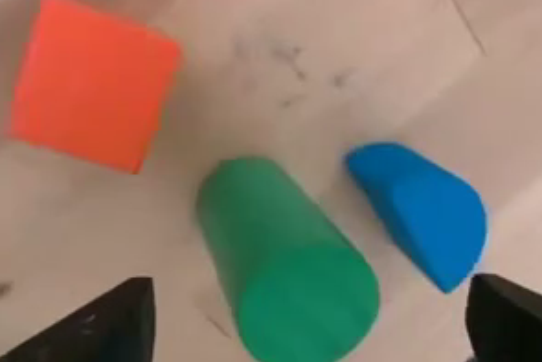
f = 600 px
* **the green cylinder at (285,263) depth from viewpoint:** 11.8 centimetres.
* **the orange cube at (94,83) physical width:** 2.9 centimetres.
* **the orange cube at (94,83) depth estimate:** 12.2 centimetres.
